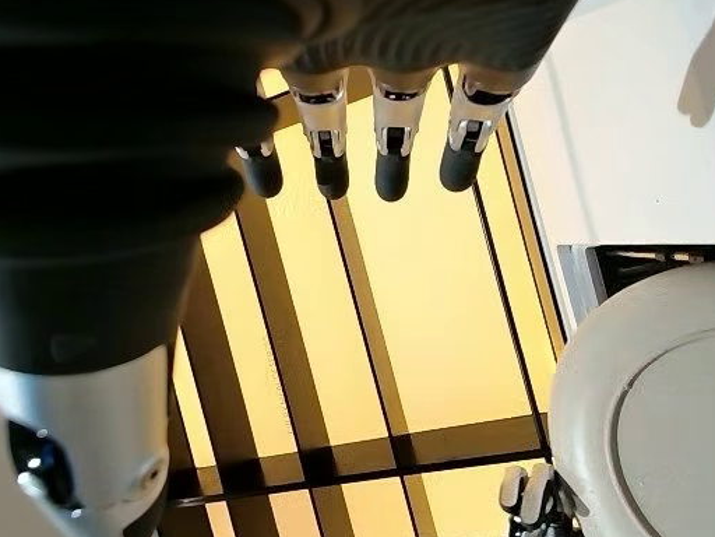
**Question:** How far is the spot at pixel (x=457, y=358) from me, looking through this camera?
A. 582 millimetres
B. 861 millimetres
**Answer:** B

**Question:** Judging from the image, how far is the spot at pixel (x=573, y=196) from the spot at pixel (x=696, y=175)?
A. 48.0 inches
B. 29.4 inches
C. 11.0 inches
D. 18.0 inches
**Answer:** C

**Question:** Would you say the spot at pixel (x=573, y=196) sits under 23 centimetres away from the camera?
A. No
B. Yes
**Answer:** A

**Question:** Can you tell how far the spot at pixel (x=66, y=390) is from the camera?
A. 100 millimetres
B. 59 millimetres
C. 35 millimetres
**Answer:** B

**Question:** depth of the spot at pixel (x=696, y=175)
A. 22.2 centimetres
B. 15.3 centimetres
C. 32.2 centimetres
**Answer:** A

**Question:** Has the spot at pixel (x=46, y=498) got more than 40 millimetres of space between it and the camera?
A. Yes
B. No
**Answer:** A

